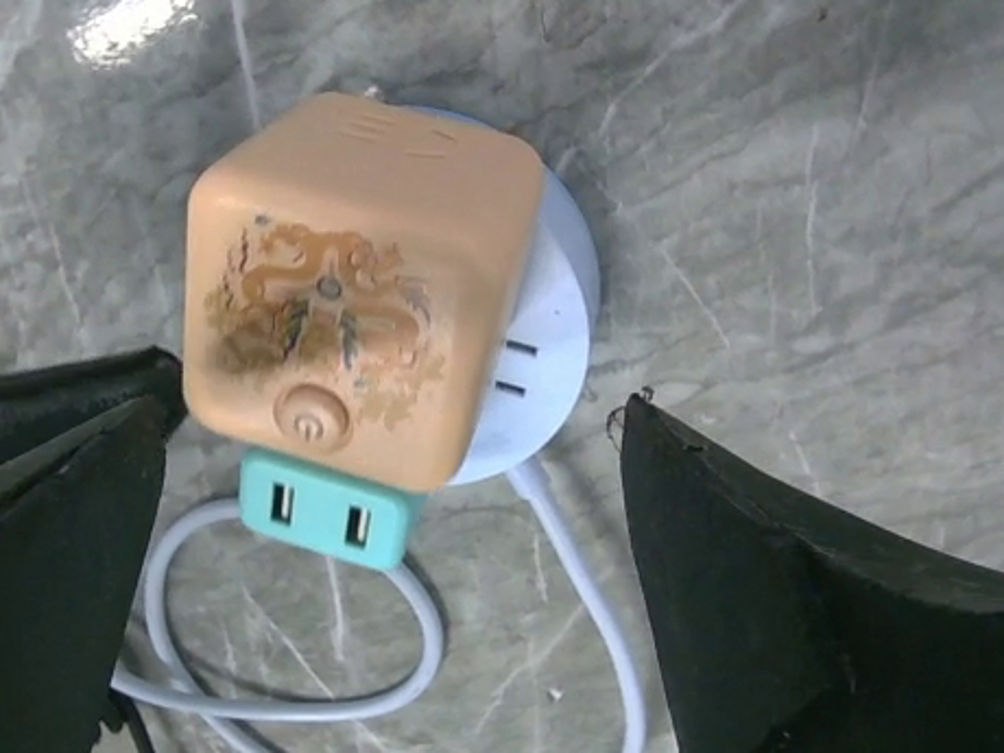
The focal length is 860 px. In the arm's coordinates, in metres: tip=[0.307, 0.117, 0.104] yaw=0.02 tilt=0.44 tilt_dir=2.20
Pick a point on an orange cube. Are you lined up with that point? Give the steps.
Orange cube: pixel (361, 289)
Going straight down, the gripper lands at: (396, 406)
Gap right in the picture ≈ -0.006 m
Gap up in the picture ≈ 0.023 m
Picture right, in the arm's axes = (cos(yaw), sin(yaw)) = (cos(0.02), sin(0.02)) = (1.000, 0.020)
Picture up, in the arm's axes = (-sin(yaw), cos(yaw)) = (-0.020, 1.000)
Move = gap right * picture right + gap up * picture up = -0.006 * (1.000, 0.020) + 0.023 * (-0.020, 1.000) = (-0.006, 0.023) m
New position = tip + move = (0.307, 0.117) + (-0.006, 0.023) = (0.301, 0.140) m
Distance to move = sqrt((-0.006)^2 + 0.023^2) = 0.024 m
Lined up (within 0.02 m)? 0.024 >= 0.02, so no
